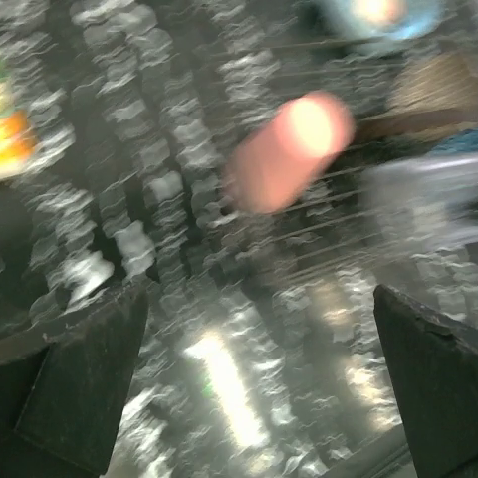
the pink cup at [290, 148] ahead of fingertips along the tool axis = 21.0cm
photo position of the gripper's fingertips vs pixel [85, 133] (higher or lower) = lower
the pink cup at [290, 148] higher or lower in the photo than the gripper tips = higher
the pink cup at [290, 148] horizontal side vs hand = right
